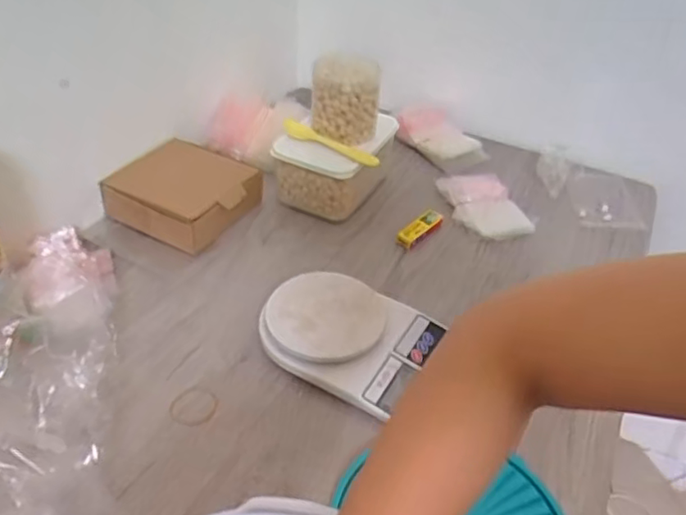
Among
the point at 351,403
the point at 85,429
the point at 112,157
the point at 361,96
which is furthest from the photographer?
the point at 112,157

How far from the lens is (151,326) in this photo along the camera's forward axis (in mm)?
705

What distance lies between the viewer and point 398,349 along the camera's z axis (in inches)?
25.96

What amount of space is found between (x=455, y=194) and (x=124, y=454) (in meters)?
0.585

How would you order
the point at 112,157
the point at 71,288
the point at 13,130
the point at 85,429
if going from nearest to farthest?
the point at 85,429 < the point at 71,288 < the point at 13,130 < the point at 112,157

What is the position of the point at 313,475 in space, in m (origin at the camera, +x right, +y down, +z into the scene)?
(-0.028, 0.208, 0.572)

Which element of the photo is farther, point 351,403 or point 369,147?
point 369,147

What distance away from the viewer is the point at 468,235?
859 mm

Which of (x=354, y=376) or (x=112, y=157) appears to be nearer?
(x=354, y=376)

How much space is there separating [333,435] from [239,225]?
0.357m

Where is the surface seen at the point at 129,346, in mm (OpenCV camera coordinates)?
(-244, 101, 682)

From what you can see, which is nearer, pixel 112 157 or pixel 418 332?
pixel 418 332

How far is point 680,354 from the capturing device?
225 mm

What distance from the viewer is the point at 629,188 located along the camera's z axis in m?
1.008

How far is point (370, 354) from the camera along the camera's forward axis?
645 mm

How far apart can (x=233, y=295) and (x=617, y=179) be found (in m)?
0.677

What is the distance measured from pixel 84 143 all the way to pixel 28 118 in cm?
9.3

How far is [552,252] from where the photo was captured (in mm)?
841

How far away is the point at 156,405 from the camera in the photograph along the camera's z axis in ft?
2.015

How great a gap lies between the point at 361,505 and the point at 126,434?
37.8cm

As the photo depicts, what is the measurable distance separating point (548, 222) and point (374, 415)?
44.9cm

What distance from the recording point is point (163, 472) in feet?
1.813

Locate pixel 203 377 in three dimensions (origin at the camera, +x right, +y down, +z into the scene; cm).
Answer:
(-15.1, 13.0, 64.9)
